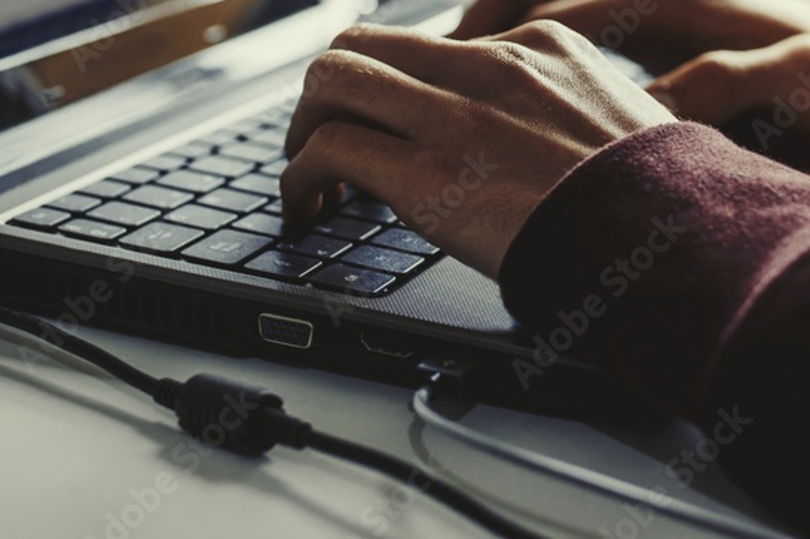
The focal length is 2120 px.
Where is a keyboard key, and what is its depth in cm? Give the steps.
Location: (225, 248)
Opposite edges: (179, 256), (269, 241)
Size in the image = sqrt((269 - 179)**2 + (256 - 241)**2) = 91 px
Physical size ~ 2.4 cm
Depth = focal length * physical size / size in the image = 2120 * 2.4 / 91 = 55.9 cm
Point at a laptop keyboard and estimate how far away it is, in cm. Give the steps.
Location: (240, 217)
Opposite edges: (14, 217), (439, 253)
Size in the image = sqrt((439 - 14)**2 + (253 - 217)**2) = 427 px
Physical size ~ 11.6 cm
Depth = focal length * physical size / size in the image = 2120 * 11.6 / 427 = 57.6 cm
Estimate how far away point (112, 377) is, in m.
0.537
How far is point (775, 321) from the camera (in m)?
0.475
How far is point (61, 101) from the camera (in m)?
0.672
